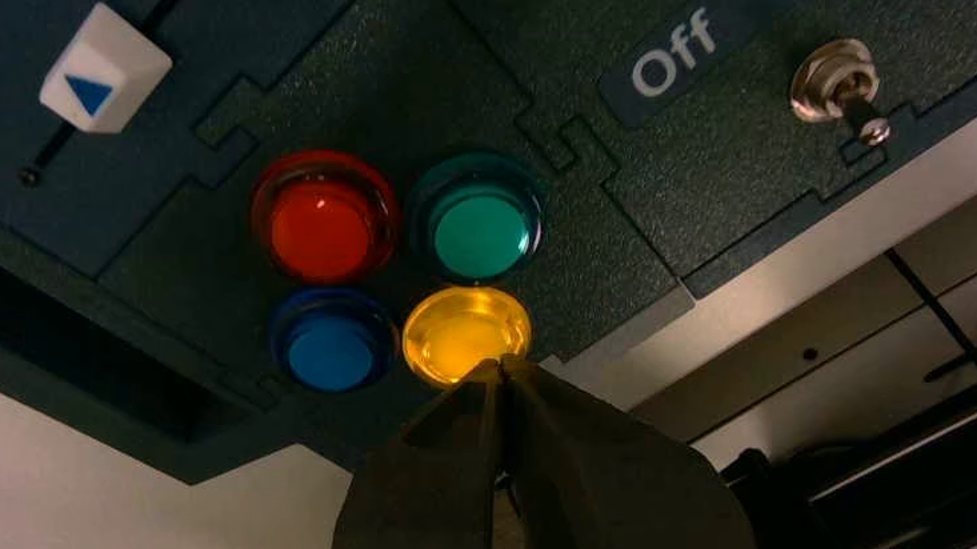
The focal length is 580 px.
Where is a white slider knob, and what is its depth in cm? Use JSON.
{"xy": [105, 67], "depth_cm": 9.4}
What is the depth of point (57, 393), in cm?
15.0
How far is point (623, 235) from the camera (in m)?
0.14
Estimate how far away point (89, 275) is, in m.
0.13
